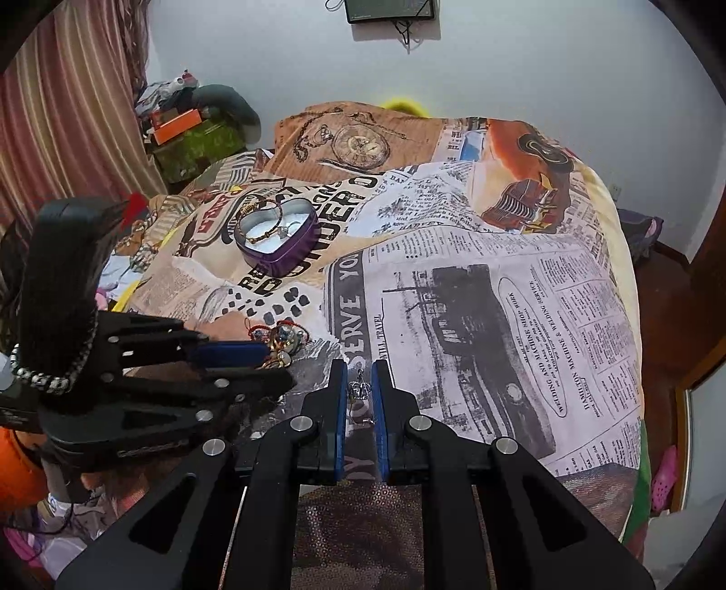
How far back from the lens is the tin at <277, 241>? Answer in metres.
0.298 metres
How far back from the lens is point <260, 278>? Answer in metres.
0.297 metres
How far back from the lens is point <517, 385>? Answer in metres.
0.158 metres
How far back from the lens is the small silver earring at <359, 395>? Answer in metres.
0.154 metres
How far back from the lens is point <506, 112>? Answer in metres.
0.957 metres
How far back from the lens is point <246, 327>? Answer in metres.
0.203 metres
